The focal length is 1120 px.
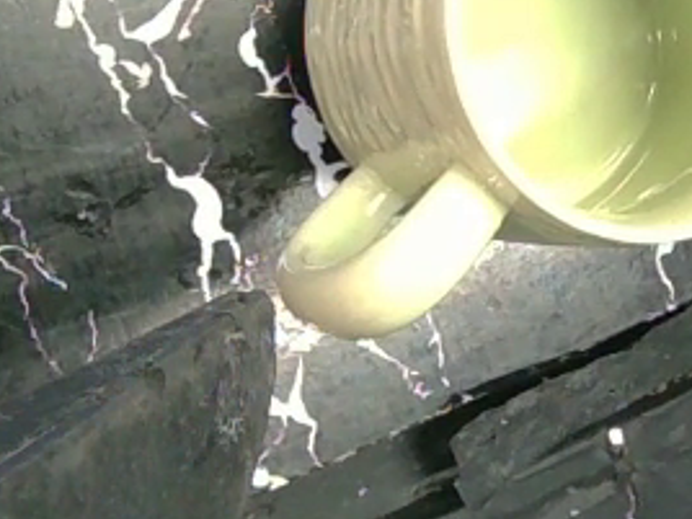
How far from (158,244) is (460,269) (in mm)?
113

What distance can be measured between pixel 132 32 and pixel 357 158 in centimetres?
7.3

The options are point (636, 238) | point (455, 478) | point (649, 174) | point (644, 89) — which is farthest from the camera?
point (455, 478)

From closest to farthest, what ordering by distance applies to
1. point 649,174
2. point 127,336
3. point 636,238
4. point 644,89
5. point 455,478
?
point 636,238
point 649,174
point 644,89
point 127,336
point 455,478

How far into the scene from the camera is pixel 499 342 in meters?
0.336

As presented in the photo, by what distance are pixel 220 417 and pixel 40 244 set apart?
0.572 feet

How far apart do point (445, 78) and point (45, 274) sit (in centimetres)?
13.8

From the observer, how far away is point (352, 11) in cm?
24.1

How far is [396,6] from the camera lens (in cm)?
21.9

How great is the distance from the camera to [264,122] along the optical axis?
31.2cm

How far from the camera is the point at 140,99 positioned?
0.995ft

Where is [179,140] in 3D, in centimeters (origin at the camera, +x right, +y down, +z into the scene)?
(-4.1, -3.1, 30.7)

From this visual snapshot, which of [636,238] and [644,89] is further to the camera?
[644,89]

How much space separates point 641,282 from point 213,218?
0.133 m

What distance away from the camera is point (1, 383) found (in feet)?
0.994

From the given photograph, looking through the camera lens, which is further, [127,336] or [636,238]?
[127,336]

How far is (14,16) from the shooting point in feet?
0.964

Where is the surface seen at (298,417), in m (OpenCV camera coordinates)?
(-0.011, 0.043, 0.323)

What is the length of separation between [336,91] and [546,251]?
10.5 cm

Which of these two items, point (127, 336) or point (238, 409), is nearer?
point (238, 409)

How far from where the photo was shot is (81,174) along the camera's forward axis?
30.2 cm

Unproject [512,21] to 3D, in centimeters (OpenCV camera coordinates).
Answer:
(4.3, -6.2, 28.8)

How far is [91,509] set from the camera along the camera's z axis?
0.108 m
